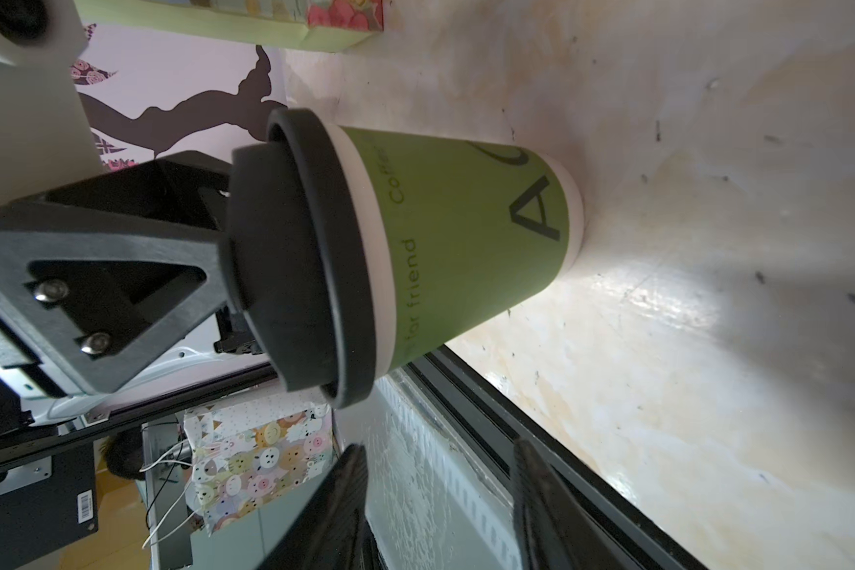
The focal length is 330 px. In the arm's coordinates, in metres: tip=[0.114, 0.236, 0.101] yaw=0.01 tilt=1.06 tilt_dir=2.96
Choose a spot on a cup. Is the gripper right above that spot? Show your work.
Cup: pixel (458, 235)
Spot straight below the gripper: (618, 364)
Offset right in the image ~ -0.013 m
Offset up in the image ~ 0.056 m
Image right, in the arm's axes = (cos(yaw), sin(yaw)) = (cos(0.01), sin(0.01)) = (1.000, 0.010)
Image up, in the arm's axes = (-sin(yaw), cos(yaw)) = (-0.010, 1.000)
Move = offset right * image right + offset up * image up = -0.013 * (1.000, 0.010) + 0.056 * (-0.010, 1.000) = (-0.014, 0.056) m
Target = tip + move = (0.114, 0.236) + (-0.014, 0.056) = (0.100, 0.292) m
Distance to move = sqrt((-0.014)**2 + 0.056**2) = 0.058 m
Lined up (within 0.02 m)? 0.058 >= 0.02, so no
